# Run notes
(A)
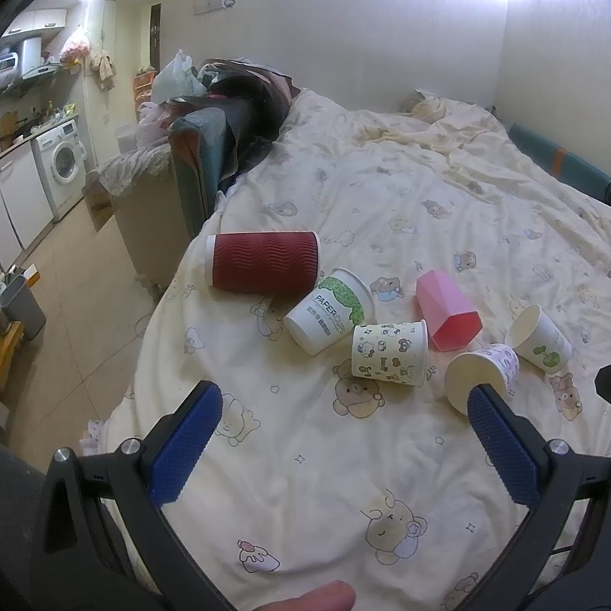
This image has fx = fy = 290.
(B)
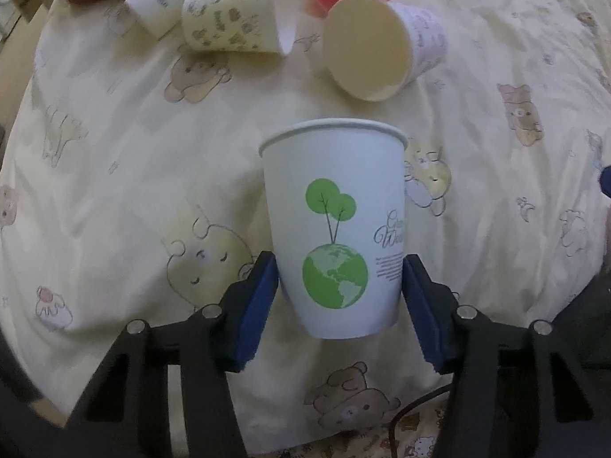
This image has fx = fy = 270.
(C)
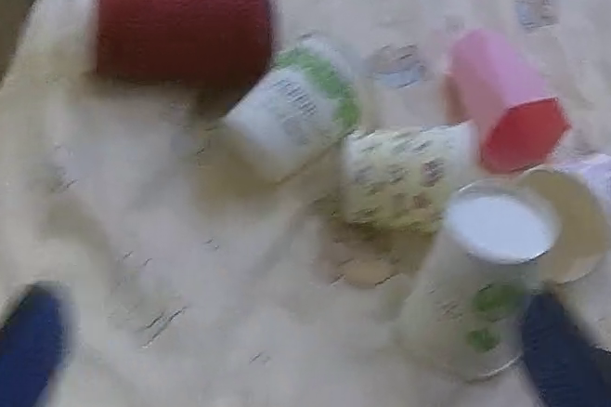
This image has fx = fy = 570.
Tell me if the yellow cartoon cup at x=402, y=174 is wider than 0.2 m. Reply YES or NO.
NO
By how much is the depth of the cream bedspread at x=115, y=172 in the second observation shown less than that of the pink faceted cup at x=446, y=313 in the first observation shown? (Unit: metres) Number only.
0.180
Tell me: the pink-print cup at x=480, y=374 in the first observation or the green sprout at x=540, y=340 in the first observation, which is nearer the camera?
pink-print cup
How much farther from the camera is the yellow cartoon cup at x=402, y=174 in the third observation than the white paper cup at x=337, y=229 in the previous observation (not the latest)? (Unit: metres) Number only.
0.215
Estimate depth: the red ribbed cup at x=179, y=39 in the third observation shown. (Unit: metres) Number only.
0.352
